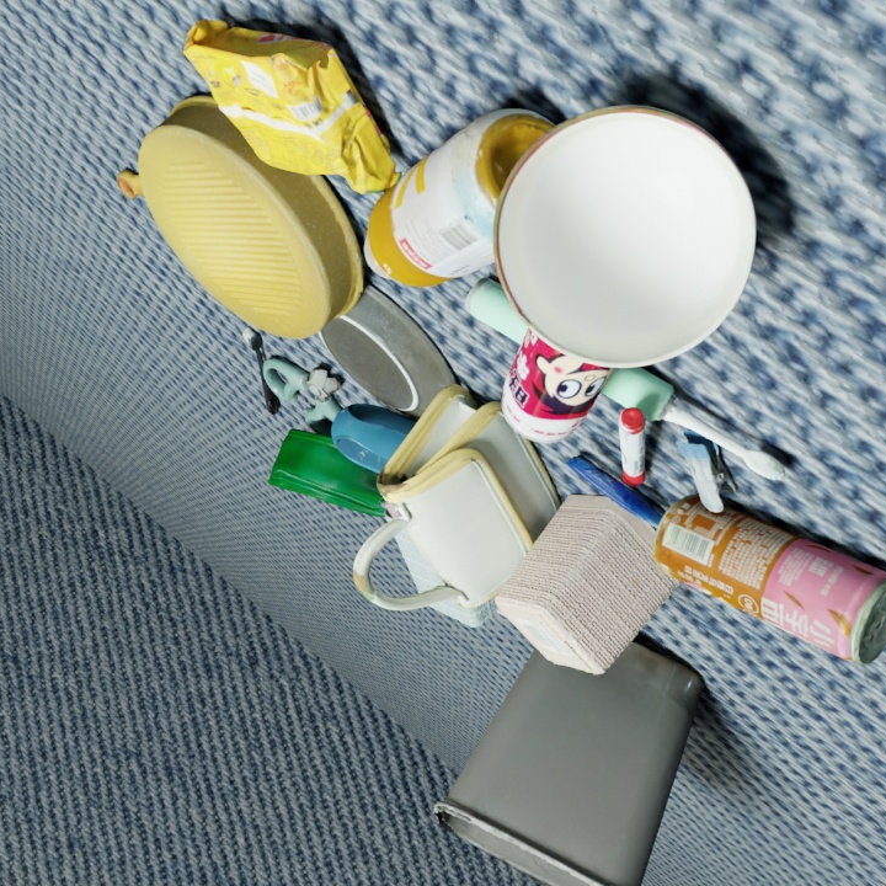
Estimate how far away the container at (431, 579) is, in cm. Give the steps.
Edge pixels: (394, 538), (488, 620)
Real size ≈ 11.3 cm
Apparent size = sqrt((488 - 394)^2 + (620 - 538)^2) = 125 px
Focal length ≈ 1130 px
Distance = focal length * real size / apparent size = 1130 * 11.3 / 125 = 102.2 cm
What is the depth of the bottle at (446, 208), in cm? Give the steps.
Edge pixels: (492, 111), (414, 286)
Real size ≈ 10.6 cm
Apparent size = sqrt((492 - 414)^2 + (286 - 111)^2) = 192 px
Distance = focal length * real size / apparent size = 1130 * 10.6 / 192 = 62.4 cm
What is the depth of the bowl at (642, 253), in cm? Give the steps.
Edge pixels: (495, 233), (756, 233)
Real size ≈ 12.0 cm
Apparent size = 756 - 495 = 261 px
Distance = focal length * real size / apparent size = 1130 * 12.0 / 261 = 52.0 cm
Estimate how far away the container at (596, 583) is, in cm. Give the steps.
Edge pixels: (641, 519), (534, 648)
Real size ≈ 13.1 cm
Apparent size = sqrt((641 - 534)^2 + (648 - 519)^2) = 168 px
Distance = focal length * real size / apparent size = 1130 * 13.1 / 168 = 88.1 cm
